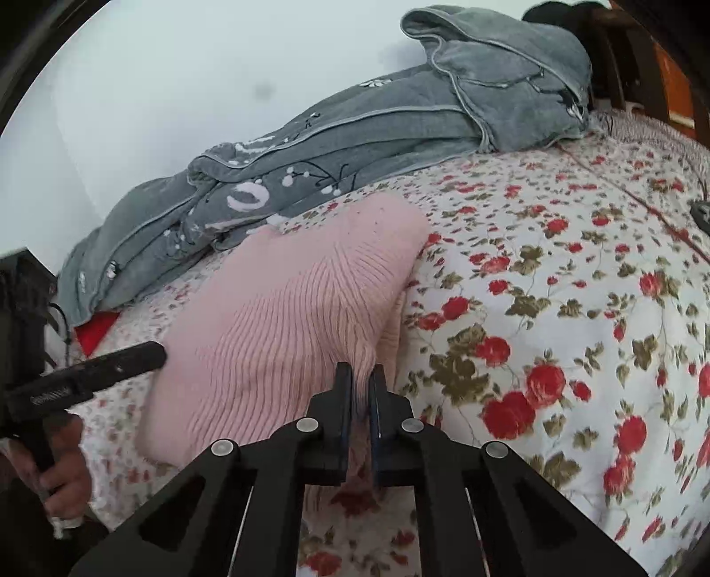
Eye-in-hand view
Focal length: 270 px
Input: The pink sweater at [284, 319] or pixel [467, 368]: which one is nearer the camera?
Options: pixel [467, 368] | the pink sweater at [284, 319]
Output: pixel [467, 368]
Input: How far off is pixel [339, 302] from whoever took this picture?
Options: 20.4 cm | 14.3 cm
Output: 14.3 cm
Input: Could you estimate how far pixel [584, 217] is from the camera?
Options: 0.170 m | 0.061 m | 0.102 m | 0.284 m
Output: 0.170 m
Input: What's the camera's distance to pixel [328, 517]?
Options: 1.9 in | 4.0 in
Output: 4.0 in
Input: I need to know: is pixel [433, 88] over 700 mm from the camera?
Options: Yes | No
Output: No
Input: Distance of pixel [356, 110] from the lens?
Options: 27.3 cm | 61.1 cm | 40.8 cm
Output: 40.8 cm
